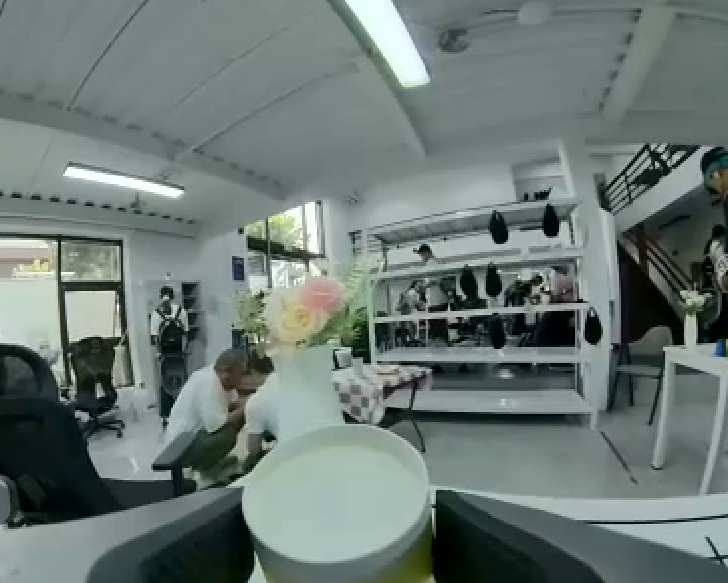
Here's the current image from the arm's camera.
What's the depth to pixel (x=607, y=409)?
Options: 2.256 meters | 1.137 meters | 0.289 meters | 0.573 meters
2.256 meters
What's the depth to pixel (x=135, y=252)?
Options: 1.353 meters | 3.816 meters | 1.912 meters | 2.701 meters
3.816 meters
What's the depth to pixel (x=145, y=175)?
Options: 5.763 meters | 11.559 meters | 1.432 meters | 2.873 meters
2.873 meters
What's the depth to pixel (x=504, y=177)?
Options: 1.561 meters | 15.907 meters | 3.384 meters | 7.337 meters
7.337 meters
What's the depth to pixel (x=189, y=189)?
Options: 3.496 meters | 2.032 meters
3.496 meters
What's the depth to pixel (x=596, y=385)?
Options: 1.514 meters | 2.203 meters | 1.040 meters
2.203 meters
